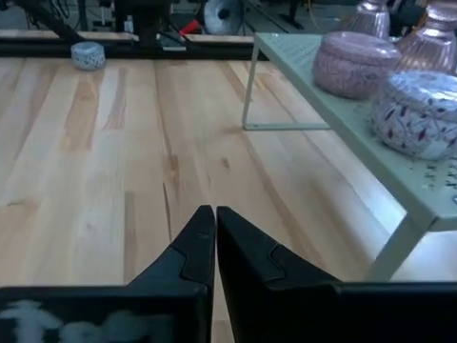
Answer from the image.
Should a person facing the camera turn right to look at the white patterned jar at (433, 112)? -> no
After a quarter turn to the left, which edge would the white patterned jar be closer to, the bottom or top? -> top
